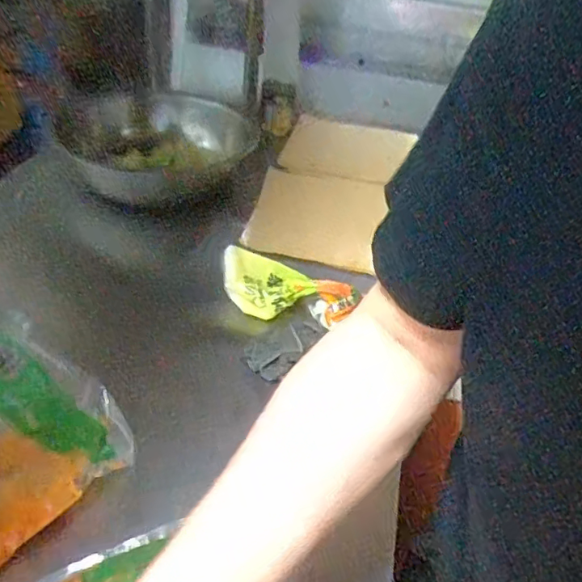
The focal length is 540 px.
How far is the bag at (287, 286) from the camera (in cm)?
81.5
